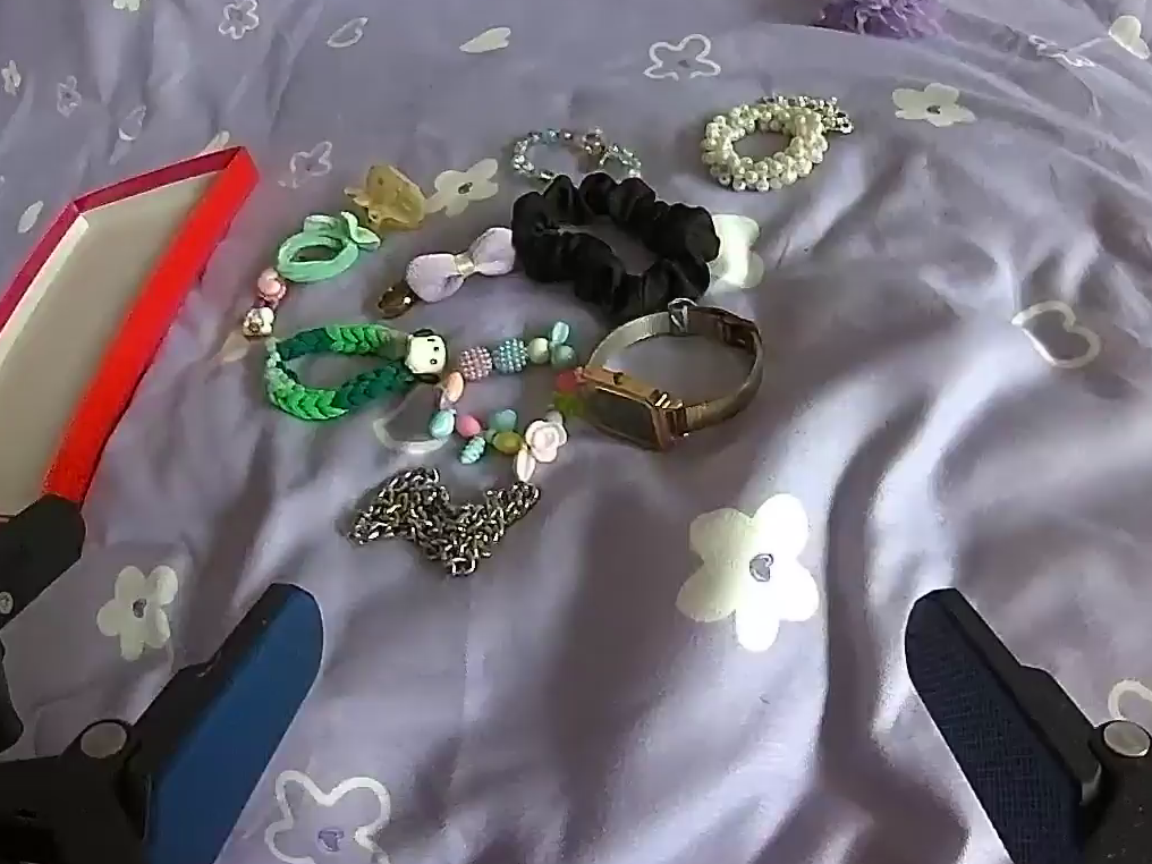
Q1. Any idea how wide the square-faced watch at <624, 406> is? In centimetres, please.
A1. The square-faced watch at <624, 406>: about 6.8 centimetres.

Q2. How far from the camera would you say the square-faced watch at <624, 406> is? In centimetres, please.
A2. The camera is 22.1 centimetres from the square-faced watch at <624, 406>.

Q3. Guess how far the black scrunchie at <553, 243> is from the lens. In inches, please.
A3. It's roughly 10.9 inches from the lens.

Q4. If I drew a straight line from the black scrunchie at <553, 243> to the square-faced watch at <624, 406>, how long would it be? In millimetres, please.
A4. That's roughly 89 millimetres.

